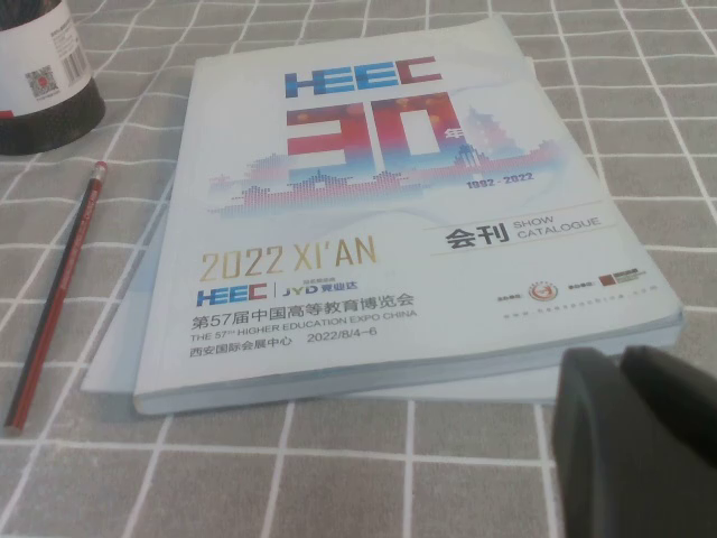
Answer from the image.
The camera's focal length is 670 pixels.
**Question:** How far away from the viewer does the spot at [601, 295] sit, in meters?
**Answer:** Roughly 0.267 m.

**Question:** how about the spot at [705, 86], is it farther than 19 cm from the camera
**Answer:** yes

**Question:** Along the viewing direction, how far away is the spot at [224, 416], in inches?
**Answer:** Roughly 10.4 in.

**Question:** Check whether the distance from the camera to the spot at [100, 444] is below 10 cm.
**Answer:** no

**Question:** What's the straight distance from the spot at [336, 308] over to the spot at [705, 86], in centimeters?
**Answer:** I'd say 27.8 cm.

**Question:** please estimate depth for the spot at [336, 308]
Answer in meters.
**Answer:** About 0.279 m from the camera.

